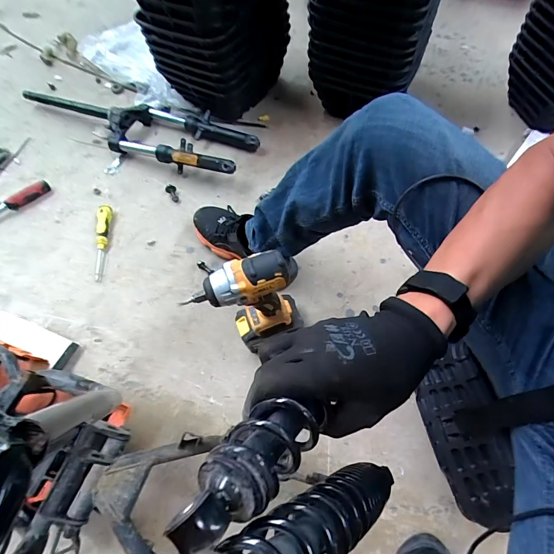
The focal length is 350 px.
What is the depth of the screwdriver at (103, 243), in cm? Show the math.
Edges: (102, 205), (101, 281)
Real size parallel to the image plane ≈ 17.8 cm
Apparent size = √((102 − 101)² + (281 − 205)²) = 76 px
Distance from the camera = focal length × real size ÷ apparent size = 350 × 17.8 ÷ 76 = 82.0 cm
